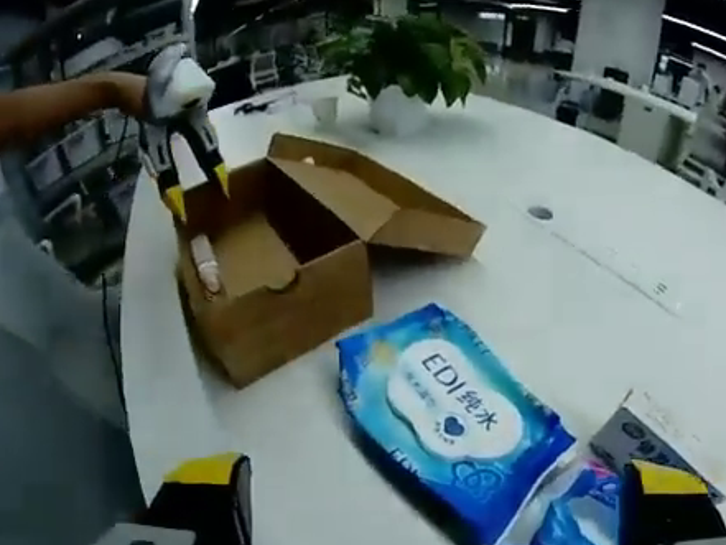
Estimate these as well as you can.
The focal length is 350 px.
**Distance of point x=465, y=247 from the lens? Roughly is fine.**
Roughly 37 centimeters.

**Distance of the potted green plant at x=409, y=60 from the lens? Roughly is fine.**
Roughly 62 centimeters.

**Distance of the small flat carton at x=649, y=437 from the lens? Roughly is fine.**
Roughly 15 centimeters.

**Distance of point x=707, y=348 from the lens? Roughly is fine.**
Roughly 24 centimeters.

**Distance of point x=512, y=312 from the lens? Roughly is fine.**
Roughly 33 centimeters.

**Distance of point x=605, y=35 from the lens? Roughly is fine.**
Roughly 333 centimeters.

